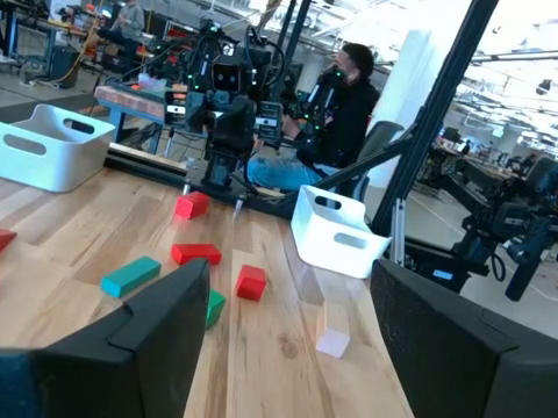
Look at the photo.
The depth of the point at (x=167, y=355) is 0.07m.
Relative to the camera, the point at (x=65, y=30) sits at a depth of 3.87m.
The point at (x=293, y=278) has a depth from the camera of 0.55m.
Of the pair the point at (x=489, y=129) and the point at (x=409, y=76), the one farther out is the point at (x=489, y=129).
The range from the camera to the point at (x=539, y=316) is 3.17m.
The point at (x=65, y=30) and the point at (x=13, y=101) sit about 0.95m from each other.
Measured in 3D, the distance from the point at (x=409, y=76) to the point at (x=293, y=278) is 2.97m.
